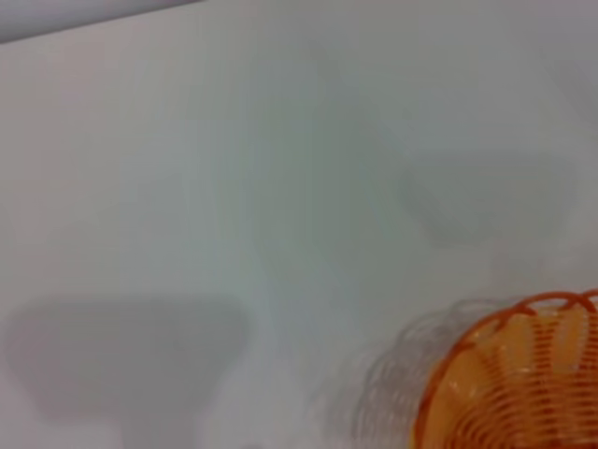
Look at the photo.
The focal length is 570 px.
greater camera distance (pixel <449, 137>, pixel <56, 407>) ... Pixel <449, 137>
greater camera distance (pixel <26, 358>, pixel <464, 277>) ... Pixel <464, 277>
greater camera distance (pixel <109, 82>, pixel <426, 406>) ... Pixel <109, 82>
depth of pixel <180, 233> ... 28.6 cm
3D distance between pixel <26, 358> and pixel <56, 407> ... 2.5 cm
